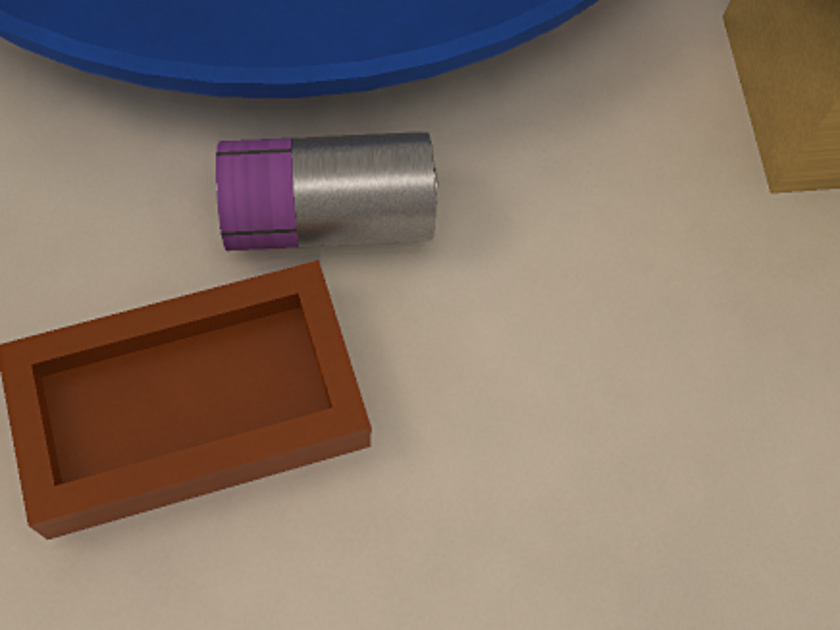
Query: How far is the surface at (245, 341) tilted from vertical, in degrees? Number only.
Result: 90
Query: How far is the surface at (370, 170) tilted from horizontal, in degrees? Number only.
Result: 11
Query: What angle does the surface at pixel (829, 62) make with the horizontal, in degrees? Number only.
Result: 90
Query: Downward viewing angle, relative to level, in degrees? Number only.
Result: 66
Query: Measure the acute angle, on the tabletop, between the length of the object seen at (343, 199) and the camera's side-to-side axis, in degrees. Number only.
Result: 5
